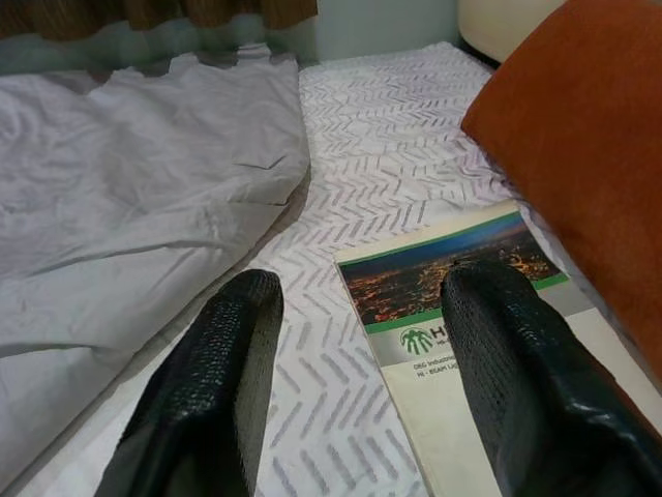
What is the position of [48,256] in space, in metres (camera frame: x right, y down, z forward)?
(-0.317, 0.007, 0.453)

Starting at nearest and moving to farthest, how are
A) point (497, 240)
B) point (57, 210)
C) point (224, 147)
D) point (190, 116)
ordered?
point (497, 240) < point (57, 210) < point (224, 147) < point (190, 116)

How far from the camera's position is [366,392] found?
1.048ft

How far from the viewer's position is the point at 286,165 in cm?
54.9

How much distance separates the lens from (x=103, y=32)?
2.850 feet

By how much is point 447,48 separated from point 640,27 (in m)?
0.587

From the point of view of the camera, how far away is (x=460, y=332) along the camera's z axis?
0.094 meters

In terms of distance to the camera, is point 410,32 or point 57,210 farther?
point 410,32

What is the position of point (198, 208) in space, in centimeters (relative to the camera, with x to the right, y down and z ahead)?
(-14.0, -4.2, 42.2)

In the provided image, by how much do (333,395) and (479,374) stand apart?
25.5cm

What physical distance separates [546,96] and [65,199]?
611mm

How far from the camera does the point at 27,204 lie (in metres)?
0.545

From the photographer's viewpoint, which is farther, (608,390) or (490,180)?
(490,180)

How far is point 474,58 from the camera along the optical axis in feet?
2.903

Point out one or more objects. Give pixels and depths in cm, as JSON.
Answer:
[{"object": "patterned mattress", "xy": [394, 136], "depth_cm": 64.9}, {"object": "booklet", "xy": [414, 388], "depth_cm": 31.9}]

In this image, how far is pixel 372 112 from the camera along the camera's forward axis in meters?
0.724

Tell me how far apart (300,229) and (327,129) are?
26.6 cm

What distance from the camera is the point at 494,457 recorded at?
0.254ft
